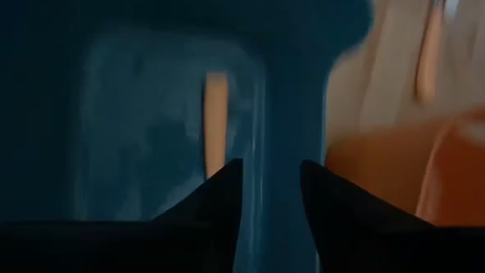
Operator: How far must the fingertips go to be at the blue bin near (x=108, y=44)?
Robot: 173 mm
